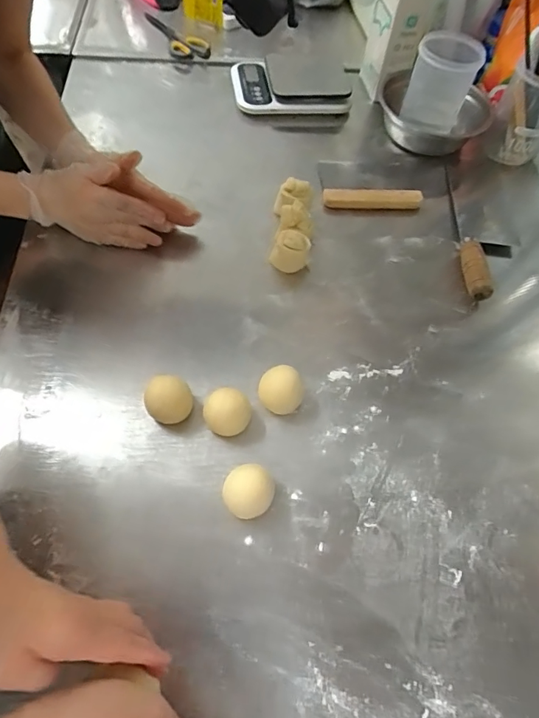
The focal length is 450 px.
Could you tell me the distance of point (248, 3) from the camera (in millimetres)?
361

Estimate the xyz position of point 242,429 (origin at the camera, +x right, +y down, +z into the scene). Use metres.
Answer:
(-0.028, 0.074, 0.468)

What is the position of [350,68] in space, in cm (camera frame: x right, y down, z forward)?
(15.4, -55.1, 84.4)

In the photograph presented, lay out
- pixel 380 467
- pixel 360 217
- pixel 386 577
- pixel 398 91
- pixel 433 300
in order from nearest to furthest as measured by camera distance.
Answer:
pixel 386 577 < pixel 380 467 < pixel 433 300 < pixel 360 217 < pixel 398 91

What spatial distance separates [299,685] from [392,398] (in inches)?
11.47

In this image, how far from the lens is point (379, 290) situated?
23.36 inches

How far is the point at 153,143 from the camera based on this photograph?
2.424ft

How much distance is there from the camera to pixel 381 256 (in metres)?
0.62

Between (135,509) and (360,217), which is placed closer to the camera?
(135,509)

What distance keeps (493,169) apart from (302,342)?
493 mm

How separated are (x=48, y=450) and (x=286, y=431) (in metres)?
0.25

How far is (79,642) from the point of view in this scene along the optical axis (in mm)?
303

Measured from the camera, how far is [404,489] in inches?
17.99

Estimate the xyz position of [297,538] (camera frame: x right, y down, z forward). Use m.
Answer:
(0.027, 0.173, 0.429)

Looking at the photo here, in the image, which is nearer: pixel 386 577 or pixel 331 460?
pixel 386 577

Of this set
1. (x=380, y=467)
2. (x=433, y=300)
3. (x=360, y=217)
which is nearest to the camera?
(x=380, y=467)

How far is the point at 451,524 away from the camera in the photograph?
17.41 inches

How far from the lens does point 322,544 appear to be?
1.405ft

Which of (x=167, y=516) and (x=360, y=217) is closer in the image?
(x=167, y=516)

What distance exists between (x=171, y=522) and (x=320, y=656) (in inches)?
6.93

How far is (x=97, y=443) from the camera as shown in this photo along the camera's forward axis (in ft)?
1.51

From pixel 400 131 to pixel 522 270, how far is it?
296mm

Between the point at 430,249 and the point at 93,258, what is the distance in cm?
47.5
